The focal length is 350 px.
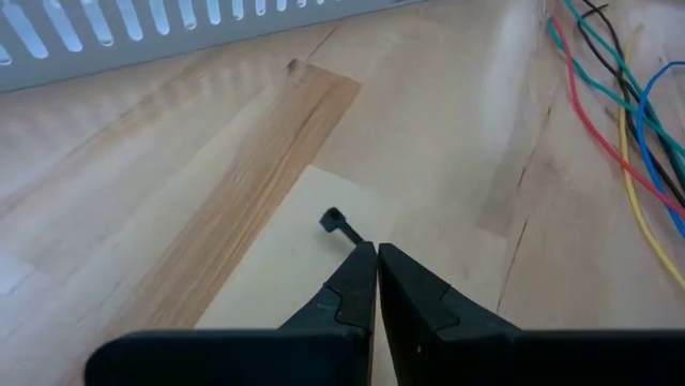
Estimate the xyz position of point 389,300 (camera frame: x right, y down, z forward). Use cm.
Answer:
(1.1, 2.6, 8.7)

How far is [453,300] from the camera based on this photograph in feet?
0.221

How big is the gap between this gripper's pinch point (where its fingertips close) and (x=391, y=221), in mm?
42

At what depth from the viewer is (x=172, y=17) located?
7.25 inches

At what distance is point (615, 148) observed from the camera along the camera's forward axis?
192mm

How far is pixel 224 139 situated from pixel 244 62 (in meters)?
0.064

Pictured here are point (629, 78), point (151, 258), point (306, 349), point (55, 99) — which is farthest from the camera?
point (629, 78)

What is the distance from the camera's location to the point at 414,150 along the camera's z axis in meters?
0.176

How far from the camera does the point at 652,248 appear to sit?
0.155 m

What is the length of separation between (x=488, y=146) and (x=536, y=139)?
0.030m

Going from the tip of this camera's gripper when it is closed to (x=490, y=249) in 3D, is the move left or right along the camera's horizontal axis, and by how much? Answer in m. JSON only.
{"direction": "right", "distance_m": 0.052}

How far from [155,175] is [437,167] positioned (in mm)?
130

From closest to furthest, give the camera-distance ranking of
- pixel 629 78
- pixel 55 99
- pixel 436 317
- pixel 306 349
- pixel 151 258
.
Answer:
pixel 306 349 < pixel 436 317 < pixel 151 258 < pixel 55 99 < pixel 629 78

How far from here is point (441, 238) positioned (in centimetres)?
14.8

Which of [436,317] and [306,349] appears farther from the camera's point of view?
[436,317]

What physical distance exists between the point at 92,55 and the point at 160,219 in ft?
0.341

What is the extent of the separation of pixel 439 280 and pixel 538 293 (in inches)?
3.32

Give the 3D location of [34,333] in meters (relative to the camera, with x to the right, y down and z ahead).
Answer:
(-0.102, 0.045, 0.113)

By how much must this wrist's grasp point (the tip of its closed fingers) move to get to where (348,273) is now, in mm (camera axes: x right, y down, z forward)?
(-9, -1, -29)

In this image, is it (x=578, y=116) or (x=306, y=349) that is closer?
(x=306, y=349)

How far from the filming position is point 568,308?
0.135m

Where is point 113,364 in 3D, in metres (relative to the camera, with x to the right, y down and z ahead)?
(-0.023, 0.017, 0.035)

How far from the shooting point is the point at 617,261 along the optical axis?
149mm

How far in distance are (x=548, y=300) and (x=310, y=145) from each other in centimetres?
12.3

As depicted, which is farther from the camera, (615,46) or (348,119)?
(615,46)

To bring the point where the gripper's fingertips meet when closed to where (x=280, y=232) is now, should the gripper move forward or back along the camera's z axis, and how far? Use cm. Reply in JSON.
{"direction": "forward", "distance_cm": 3.3}

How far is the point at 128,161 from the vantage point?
15.5 centimetres
